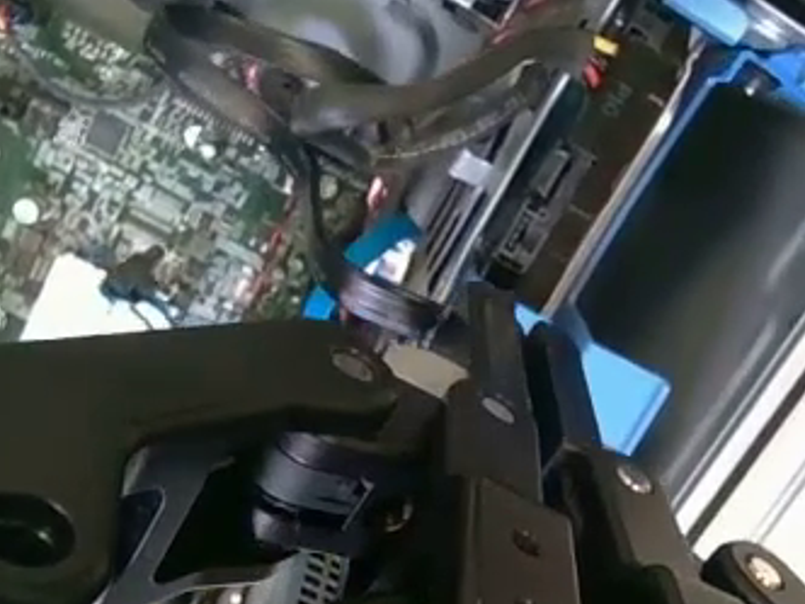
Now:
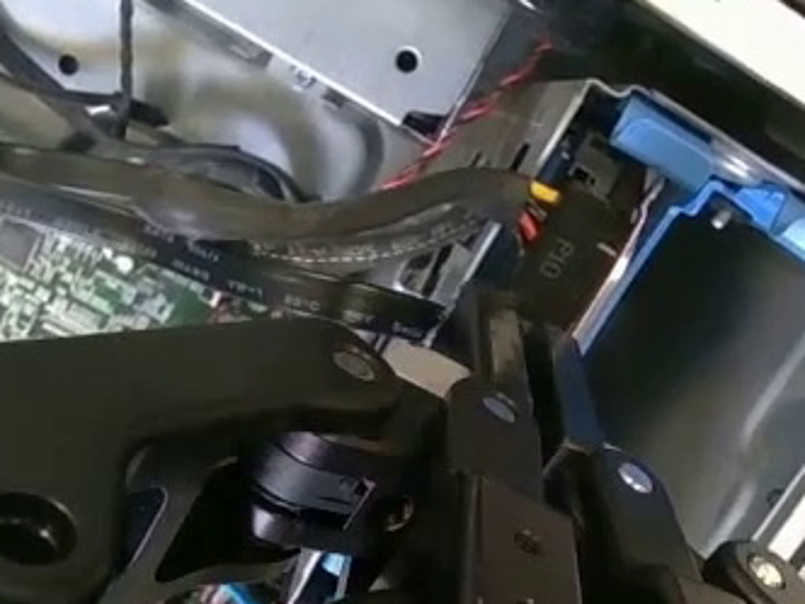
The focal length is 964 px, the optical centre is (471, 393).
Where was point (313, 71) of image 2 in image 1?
out of view
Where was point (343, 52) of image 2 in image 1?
out of view
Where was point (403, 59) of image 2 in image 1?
out of view
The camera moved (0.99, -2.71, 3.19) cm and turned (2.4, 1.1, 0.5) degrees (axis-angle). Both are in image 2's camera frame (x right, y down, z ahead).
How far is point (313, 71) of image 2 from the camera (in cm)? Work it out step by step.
Same point in image 1: out of view, so can't triangulate
Depth ≈ 20.7 cm
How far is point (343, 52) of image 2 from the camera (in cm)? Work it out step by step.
Same point in image 1: out of view, so can't triangulate
Depth ≈ 20.6 cm
